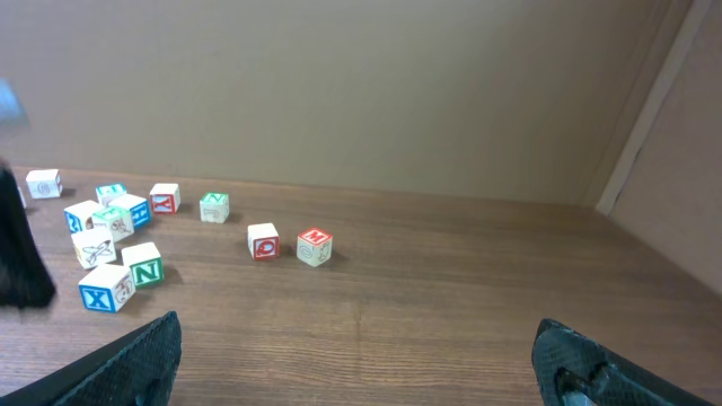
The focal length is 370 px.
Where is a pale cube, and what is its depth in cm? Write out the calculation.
Location: (106, 285)
Opposite edges: (107, 264), (107, 311)
Apparent size = 311 - 264 = 47 px
Real size ~ 4.3 cm
Distance = focal length * real size / apparent size = 370 * 4.3 / 47 = 33.9 cm
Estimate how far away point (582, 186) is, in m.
0.68
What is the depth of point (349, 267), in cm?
43.3
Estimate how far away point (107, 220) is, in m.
0.41
